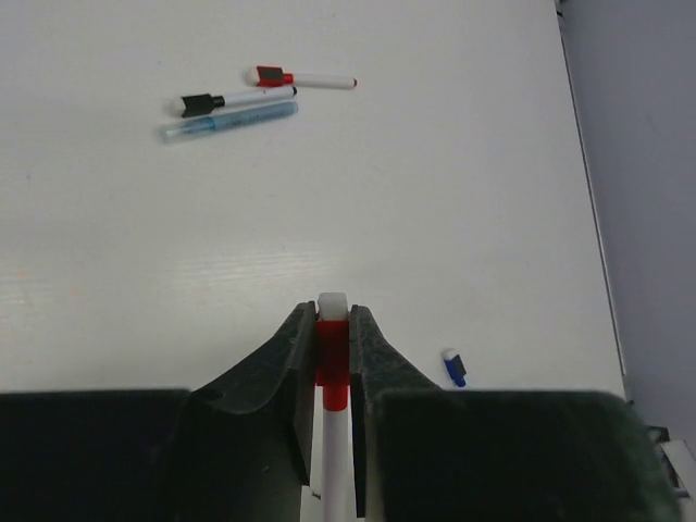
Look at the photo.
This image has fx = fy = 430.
The distance between the lens and the white pen at x=335, y=456 is sixteen centimetres.
Along the camera's viewing axis, the blue cap at x=455, y=368 is forty-two centimetres out.
The distance from the camera to the point at x=489, y=480 is three centimetres.
From where the picture was taken, the point at x=103, y=232 is about twenty-eight centimetres away.
The scene depth at the point at x=330, y=260 is thirty-seven centimetres.
The range from the camera to the point at x=110, y=197 is twenty-eight centimetres.
The distance from the blue cap at x=455, y=368 to the white pen at x=335, y=456 is twenty-eight centimetres.
